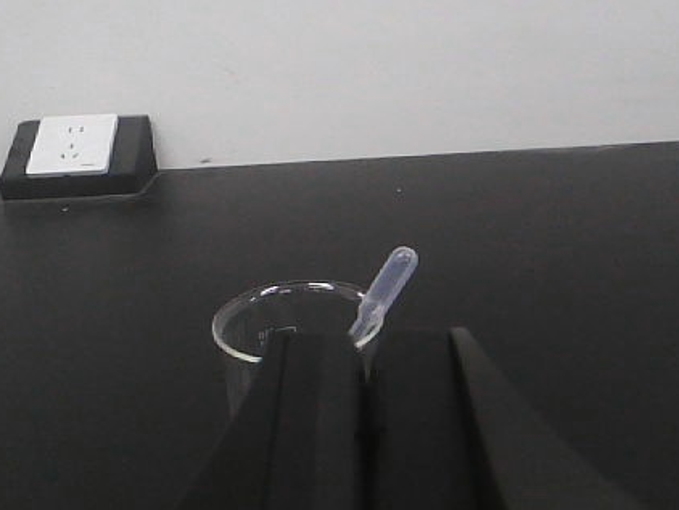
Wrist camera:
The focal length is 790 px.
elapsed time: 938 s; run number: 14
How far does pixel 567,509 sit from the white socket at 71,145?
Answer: 34.0 inches.
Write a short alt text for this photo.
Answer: A gripper in front of a clear beaker holding a plastic dropper on a dark tabletop.
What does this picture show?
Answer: A clear glass beaker with a plastic dropper resting in it stands on a black surface, with a power socket behind it and dark gripper fingers in the foreground.
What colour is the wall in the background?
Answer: The wall is a pale greyish white.
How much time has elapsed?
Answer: The elapsed time is 938 s.
